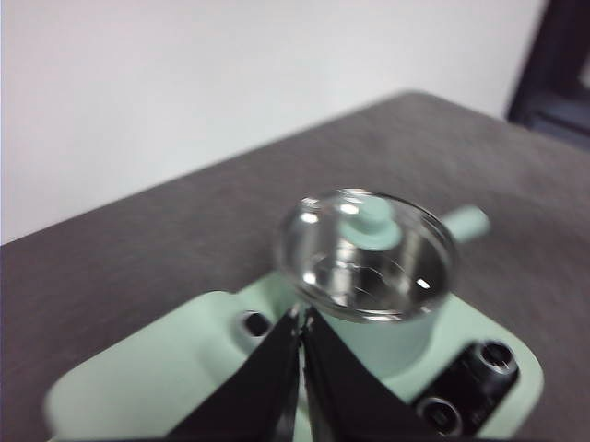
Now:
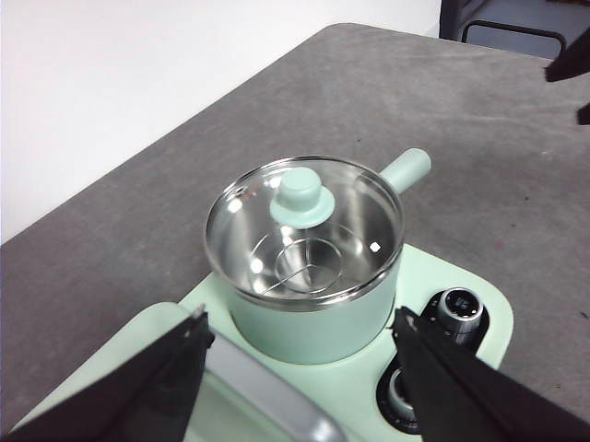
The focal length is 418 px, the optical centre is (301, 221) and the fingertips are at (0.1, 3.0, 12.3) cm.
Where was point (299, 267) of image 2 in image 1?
[345, 290]
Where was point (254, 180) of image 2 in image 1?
[329, 201]
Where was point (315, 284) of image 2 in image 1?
[359, 307]
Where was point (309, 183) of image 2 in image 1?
[383, 212]
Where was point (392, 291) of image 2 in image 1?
[427, 331]
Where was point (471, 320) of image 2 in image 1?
[504, 374]
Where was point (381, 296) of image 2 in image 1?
[418, 331]
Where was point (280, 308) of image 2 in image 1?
[332, 313]
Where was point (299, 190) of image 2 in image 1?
[374, 216]
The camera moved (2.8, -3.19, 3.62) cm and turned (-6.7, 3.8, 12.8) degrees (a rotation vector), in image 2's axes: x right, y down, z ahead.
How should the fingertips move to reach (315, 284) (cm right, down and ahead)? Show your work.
Match in image 1: (359, 307)
Lens distortion: small
Without the rotation = (359, 307) rotated by (6.7, -3.8, -12.8) degrees = (342, 245)
Disparity in y = 245 - 284 = -39 px
Pixels from centre = 245 - 221 = 24 px
Depth = (focal length * move down - pixels from centre * move ahead) / disparity = (418 * (-3.19) - 24 * 3.62) / (-39) = (-1333.42 - 86.88) / (-39) = -1420.3 / (-39) = 36.4 cm
Right of the camera = (x - centre x) * depth / focal length = (315 - 301) * 36.4 / 418 = 1.2 cm
Down from the camera = (y - centre y) * depth / focal length = (284 - 221) * 36.4 / 418 = 5.5 cm
Offset = (right, down, depth) - fingertips = (1.2, 5.5, 36.4) - (0.1, 3.0, 12.3) = (1.1, 2.5, 24.1) cm
Between the fingers? no
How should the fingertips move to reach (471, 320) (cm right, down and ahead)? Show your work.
Match in image 1: (504, 374)
Lens distortion: small
Without the rotation = (504, 374) rotated by (6.7, -3.8, -12.8) degrees = (487, 275)
Disparity in y = 275 - 320 = -45 px
Pixels from centre = 275 - 221 = 54 px
Depth = (focal length * move down - pixels from centre * move ahead) / disparity = (418 * (-3.19) - 54 * 3.62) / (-45) = (-1333.42 - 195.48) / (-45) = -1528.9 / (-45) = 34.0 cm
Right of the camera = (x - centre x) * depth / focal length = (471 - 301) * 34.0 / 418 = 13.8 cm
Down from the camera = (y - centre y) * depth / focal length = (320 - 221) * 34.0 / 418 = 8.1 cm
Offset = (right, down, depth) - fingertips = (13.8, 8.1, 34.0) - (0.1, 3.0, 12.3) = (13.7, 5.1, 21.7) cm
Between the fingers? no
